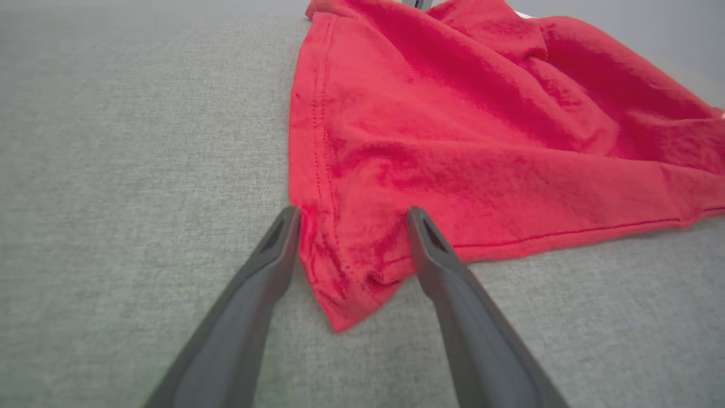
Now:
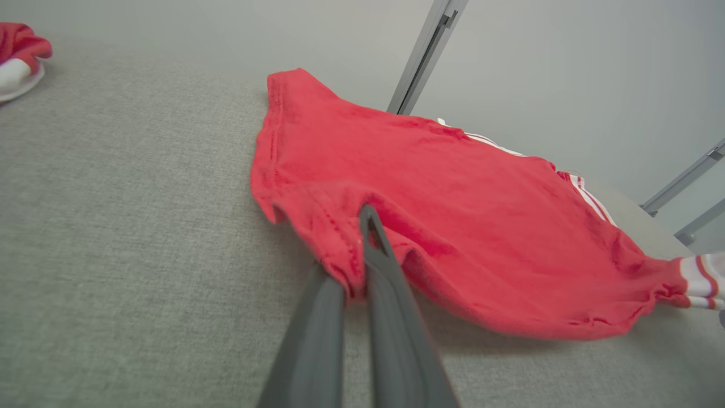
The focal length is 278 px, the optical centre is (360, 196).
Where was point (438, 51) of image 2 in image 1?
out of view
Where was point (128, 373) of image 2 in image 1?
[63, 393]
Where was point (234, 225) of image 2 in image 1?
[191, 179]
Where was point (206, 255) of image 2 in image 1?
[155, 223]
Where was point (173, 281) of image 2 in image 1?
[113, 265]
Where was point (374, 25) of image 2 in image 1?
out of view
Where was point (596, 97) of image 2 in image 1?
out of view
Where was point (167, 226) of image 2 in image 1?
[105, 195]
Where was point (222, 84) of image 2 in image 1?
[180, 19]
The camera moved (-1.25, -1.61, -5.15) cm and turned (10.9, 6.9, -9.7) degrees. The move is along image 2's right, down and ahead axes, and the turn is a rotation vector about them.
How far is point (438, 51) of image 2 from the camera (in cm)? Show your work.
Same point in image 1: out of view, so can't triangulate
Estimated depth ~ 61.3 cm
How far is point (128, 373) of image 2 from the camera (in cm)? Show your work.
Same point in image 1: (63, 393)
Lens distortion: too large to triangulate
Estimated depth ~ 10.3 cm
